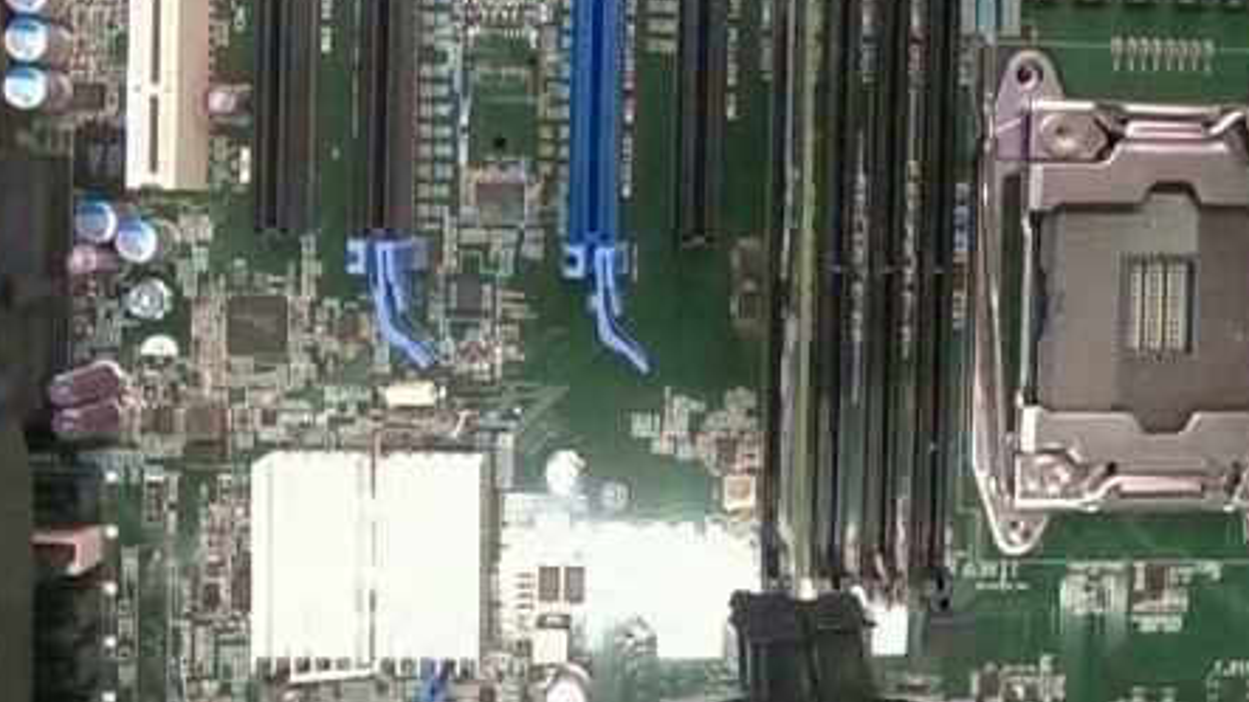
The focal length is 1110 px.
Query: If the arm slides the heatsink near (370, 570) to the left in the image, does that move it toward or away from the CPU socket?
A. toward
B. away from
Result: B
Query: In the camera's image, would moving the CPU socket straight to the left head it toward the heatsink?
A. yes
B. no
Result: A
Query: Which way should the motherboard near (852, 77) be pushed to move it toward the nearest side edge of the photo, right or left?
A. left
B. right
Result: B
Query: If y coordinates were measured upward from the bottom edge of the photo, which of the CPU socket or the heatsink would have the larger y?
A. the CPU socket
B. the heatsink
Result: A
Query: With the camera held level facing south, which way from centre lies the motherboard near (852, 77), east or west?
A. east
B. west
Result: B
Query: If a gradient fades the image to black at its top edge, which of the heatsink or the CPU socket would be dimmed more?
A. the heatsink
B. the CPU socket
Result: B
